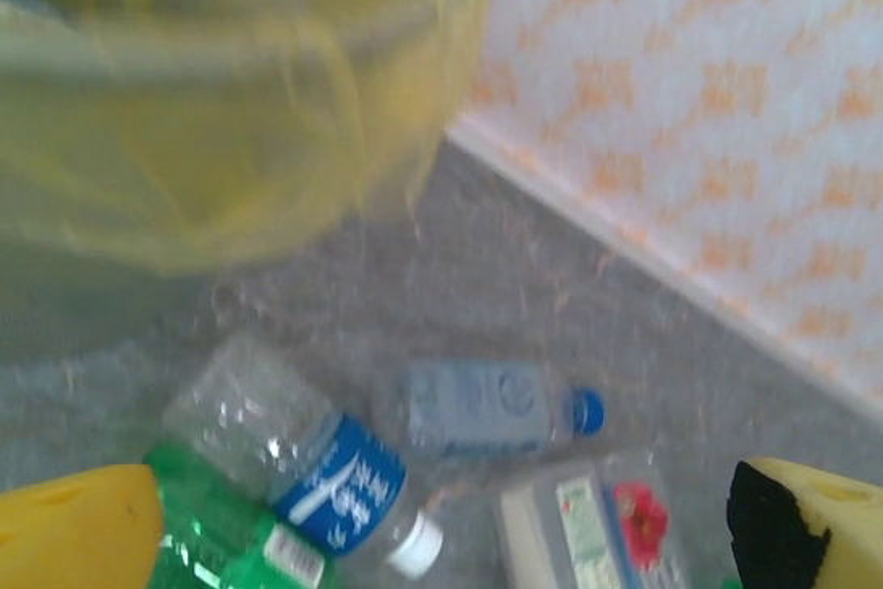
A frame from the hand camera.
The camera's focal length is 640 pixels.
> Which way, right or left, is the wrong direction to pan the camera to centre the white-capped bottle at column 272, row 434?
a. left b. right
b
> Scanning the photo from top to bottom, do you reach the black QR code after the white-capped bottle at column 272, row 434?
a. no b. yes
b
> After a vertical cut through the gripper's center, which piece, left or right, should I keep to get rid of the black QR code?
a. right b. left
a
